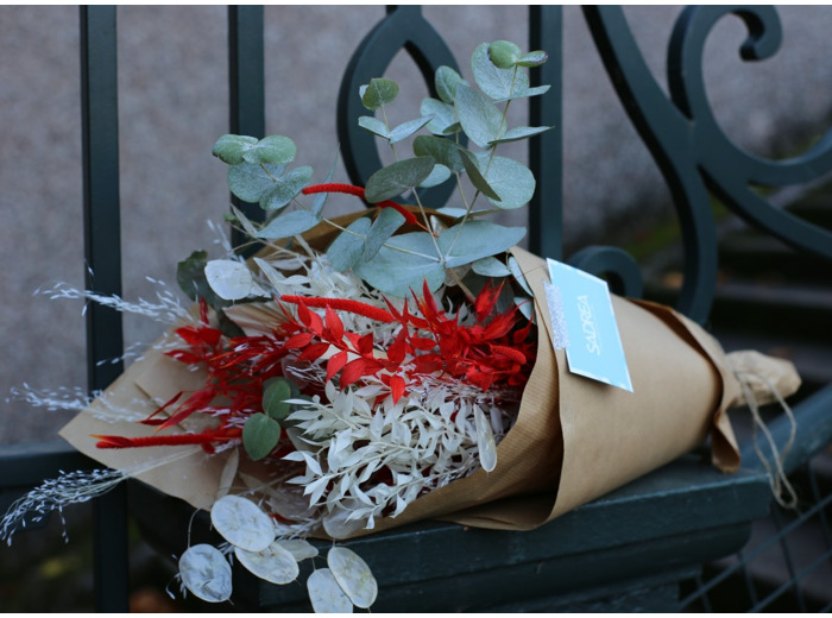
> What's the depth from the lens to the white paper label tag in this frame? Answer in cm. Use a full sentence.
The white paper label tag appears at a camera distance of 76.8 cm.
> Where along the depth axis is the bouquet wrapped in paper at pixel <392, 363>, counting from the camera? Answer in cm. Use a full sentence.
The distance from the camera to the bouquet wrapped in paper at pixel <392, 363> is 68.2 cm.
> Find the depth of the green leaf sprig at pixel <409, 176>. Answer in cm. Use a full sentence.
The green leaf sprig at pixel <409, 176> appears at a camera distance of 68.5 cm.
